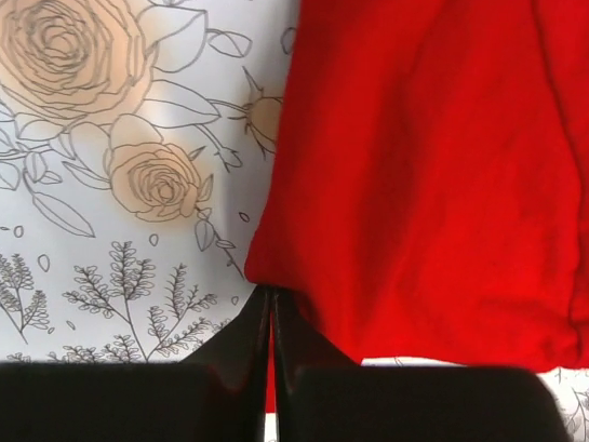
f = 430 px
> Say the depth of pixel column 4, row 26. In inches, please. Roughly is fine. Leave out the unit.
4
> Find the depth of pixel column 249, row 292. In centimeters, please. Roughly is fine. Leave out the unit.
15
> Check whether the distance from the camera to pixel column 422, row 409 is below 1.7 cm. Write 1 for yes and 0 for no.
0
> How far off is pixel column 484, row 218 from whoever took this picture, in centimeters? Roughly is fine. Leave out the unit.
14
